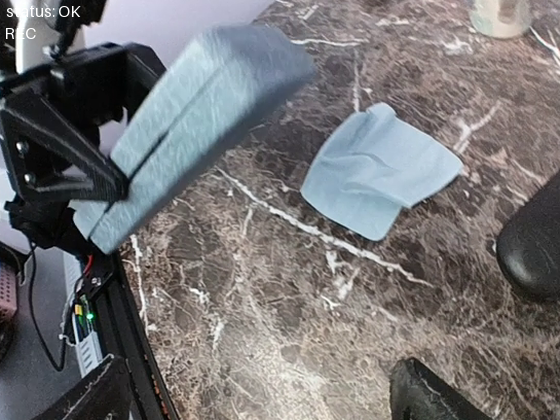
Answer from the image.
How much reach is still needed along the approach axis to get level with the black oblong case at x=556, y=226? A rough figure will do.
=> Around 80mm
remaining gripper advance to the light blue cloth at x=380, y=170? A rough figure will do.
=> Around 206mm
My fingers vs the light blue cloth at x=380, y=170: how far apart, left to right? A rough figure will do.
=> 101mm right
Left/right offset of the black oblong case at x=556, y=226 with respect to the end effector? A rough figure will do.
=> 184mm right
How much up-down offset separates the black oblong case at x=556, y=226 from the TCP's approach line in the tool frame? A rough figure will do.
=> 3mm up
